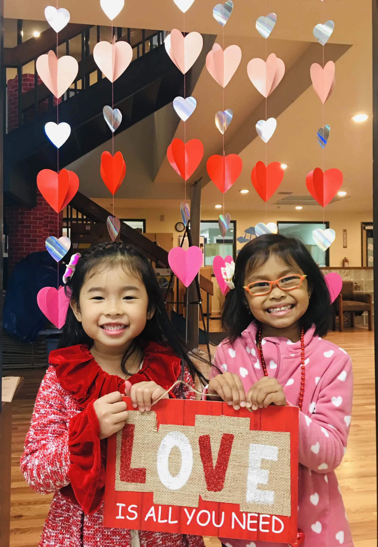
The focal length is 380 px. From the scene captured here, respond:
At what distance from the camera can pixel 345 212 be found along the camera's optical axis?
8539 mm

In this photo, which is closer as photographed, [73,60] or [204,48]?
[73,60]

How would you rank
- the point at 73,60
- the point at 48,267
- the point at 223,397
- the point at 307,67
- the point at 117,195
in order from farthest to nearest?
the point at 117,195 → the point at 48,267 → the point at 307,67 → the point at 73,60 → the point at 223,397

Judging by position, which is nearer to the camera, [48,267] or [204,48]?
[204,48]

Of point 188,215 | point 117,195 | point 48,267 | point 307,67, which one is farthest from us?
point 117,195

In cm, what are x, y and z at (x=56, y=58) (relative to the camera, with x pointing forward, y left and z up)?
(106, 37, 59)

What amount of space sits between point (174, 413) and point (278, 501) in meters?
0.24

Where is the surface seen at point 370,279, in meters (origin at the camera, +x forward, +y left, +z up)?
(8.20, -3.87, -0.12)

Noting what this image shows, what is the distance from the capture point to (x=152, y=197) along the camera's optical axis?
257 inches

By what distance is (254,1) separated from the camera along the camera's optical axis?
1.72 metres

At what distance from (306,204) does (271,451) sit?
7.38 meters

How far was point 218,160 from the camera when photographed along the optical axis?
46.8 inches

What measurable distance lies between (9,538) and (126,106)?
3.26 metres

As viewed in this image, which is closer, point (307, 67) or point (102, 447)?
point (102, 447)

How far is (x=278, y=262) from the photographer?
90cm

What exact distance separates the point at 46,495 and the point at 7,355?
254cm

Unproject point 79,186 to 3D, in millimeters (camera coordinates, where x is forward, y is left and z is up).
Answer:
(6867, 1955, 1551)

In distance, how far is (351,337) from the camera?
255 inches

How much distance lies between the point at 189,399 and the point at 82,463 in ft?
0.74

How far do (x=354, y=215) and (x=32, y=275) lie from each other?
23.5 ft

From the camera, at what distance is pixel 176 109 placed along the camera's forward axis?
118 centimetres

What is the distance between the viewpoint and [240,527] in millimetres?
712

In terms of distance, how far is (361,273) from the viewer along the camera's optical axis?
26.8 feet
